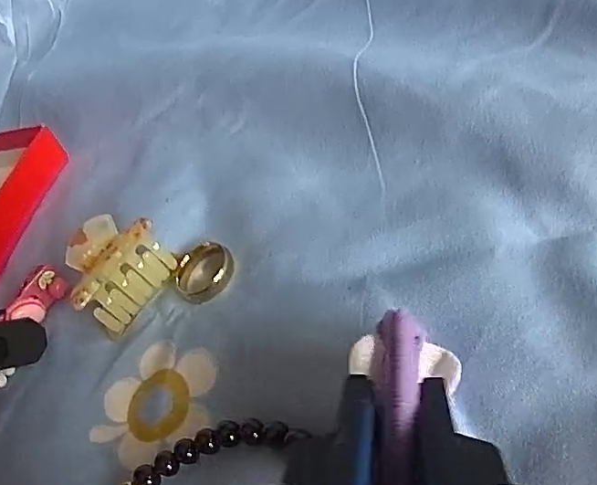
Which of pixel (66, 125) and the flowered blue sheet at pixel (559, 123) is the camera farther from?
pixel (66, 125)
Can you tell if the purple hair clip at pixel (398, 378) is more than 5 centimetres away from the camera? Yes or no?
yes
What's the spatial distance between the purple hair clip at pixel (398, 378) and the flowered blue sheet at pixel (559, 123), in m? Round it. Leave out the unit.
0.10
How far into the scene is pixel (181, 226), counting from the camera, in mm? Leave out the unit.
222
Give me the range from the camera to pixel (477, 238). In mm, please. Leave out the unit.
156
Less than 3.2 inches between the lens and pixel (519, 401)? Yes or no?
no
